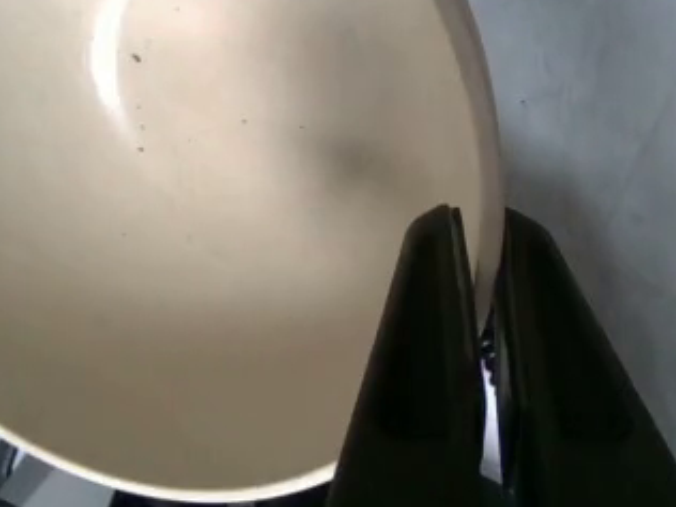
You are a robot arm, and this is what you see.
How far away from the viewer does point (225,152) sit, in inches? Roughly 7.8 in.
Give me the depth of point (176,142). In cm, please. Roughly 20.3 cm.
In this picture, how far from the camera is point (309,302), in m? I'd estimate 0.182 m.
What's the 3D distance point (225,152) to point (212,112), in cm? Estimated: 1.1 cm.
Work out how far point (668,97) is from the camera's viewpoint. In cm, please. Maybe 63.8 cm.
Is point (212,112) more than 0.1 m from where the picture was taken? yep
